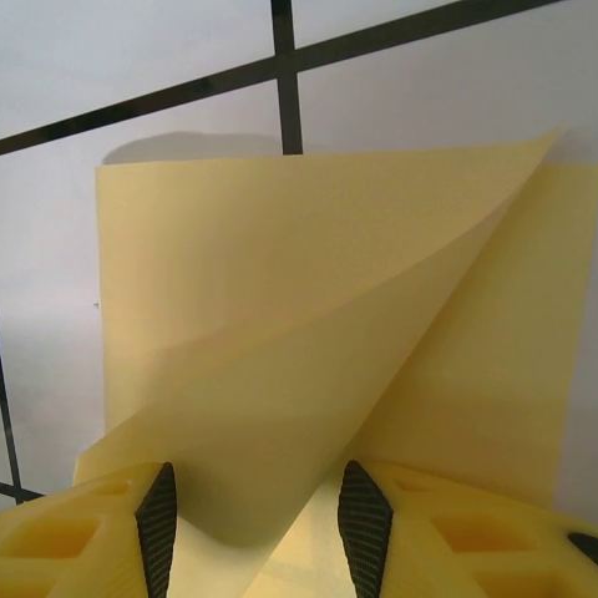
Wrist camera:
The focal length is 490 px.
Q1. Before approaching the yellow paper @ column 328, row 348, how far must I move horizontally and vertically to be lined up? Answer in a sentence.
A1. To line the gripper up with the yellow paper @ column 328, row 348, it should move 11 mm right and 26 mm up.

Q2. remaining TCP advance to the yellow paper @ column 328, row 348? Answer in a sentence.
A2. The forward distance from the fingertips along the tool axis to the yellow paper @ column 328, row 348 is 8 mm.

